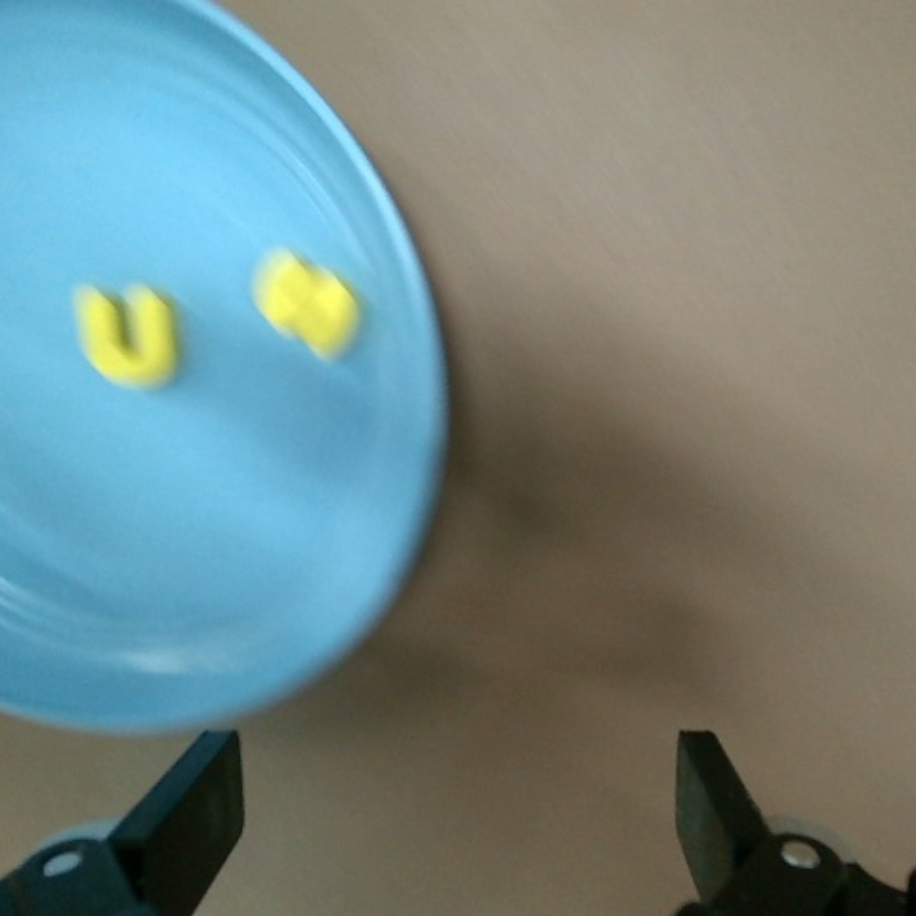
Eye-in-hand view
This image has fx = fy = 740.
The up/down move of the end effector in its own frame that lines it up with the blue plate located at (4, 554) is 3.2 cm up.
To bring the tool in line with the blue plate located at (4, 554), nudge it left.
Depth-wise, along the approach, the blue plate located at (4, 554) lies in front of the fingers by 5.5 cm.
